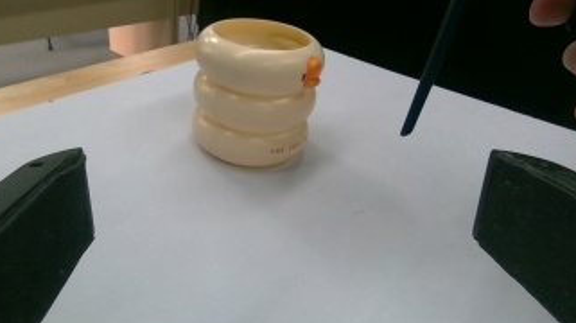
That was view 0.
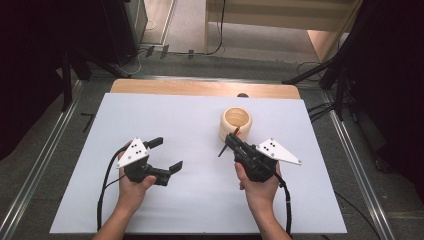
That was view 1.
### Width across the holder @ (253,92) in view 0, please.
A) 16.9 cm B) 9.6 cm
B

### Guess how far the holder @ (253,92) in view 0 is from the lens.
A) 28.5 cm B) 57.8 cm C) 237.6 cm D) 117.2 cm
A

